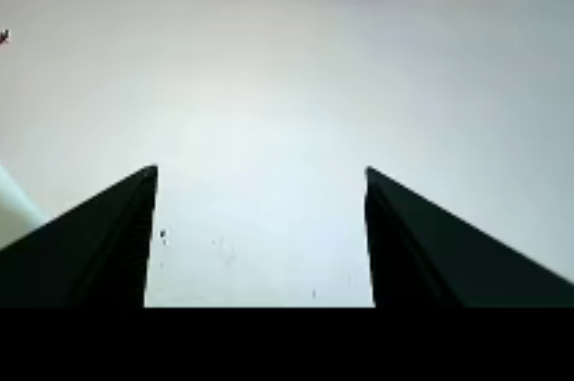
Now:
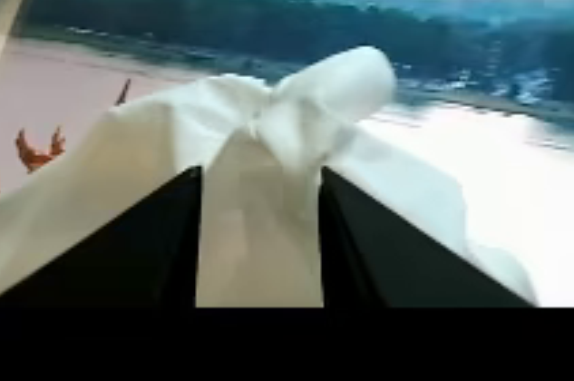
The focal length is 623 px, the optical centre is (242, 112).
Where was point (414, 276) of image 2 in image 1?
on the gripper
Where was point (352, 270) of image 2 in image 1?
on the gripper
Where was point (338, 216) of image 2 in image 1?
on the gripper
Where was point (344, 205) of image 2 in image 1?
on the gripper
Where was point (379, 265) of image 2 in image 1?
on the gripper
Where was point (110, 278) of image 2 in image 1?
on the gripper
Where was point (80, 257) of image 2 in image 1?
on the gripper
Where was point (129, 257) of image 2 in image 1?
on the gripper
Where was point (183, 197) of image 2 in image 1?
on the gripper
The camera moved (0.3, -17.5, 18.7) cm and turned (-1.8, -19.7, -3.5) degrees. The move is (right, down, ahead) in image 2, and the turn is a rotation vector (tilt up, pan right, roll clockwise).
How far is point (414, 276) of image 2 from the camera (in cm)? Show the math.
Same point in image 1: it moves with the camera, so can't triangulate
Estimated depth: about 10.7 cm
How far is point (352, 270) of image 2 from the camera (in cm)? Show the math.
Same point in image 1: it moves with the camera, so can't triangulate
Estimated depth: about 12.3 cm
